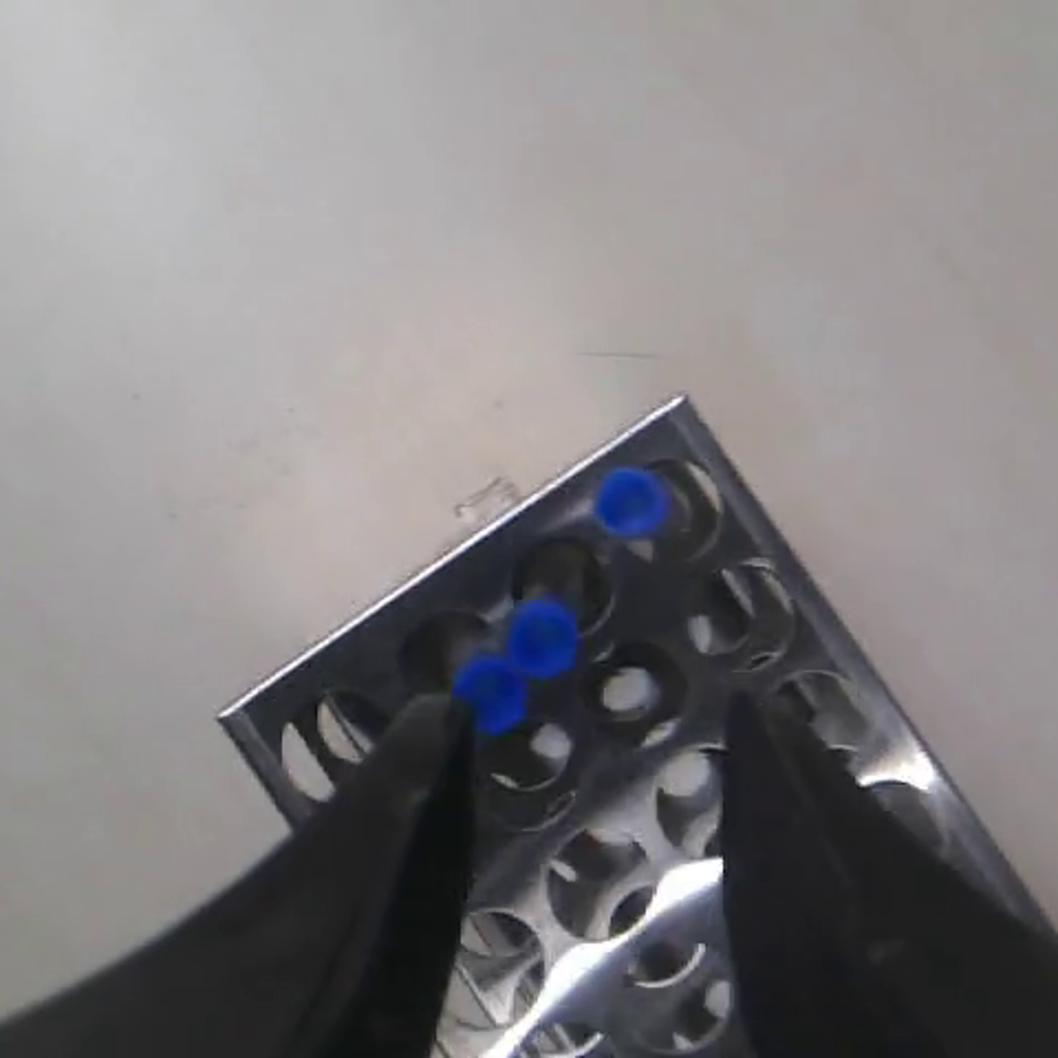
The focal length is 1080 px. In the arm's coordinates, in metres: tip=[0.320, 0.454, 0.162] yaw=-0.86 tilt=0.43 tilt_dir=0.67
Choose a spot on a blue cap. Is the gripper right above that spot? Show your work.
Blue cap: at (538, 627)
Spot straight below the gripper: (586, 679)
Error right in the image ≈ -0.009 m
Error up in the image ≈ 0.013 m
Image right, in the arm's axes = (cos(yaw), sin(yaw)) = (cos(-0.86), sin(-0.86)) = (0.652, -0.758)
Image up, in the arm's axes = (-sin(yaw), cos(yaw)) = (0.758, 0.652)
Move = error right × image right + error up × image up = -0.009 × (0.652, -0.758) + 0.013 × (0.758, 0.652) = (0.004, 0.015) m
Target = tip + move = (0.320, 0.454) + (0.004, 0.015) = (0.324, 0.469) m
Distance to move = √(0.004² + 0.015²) = 0.016 m
Lined up (within 0.02 m)? 0.016 < 0.02, so yes
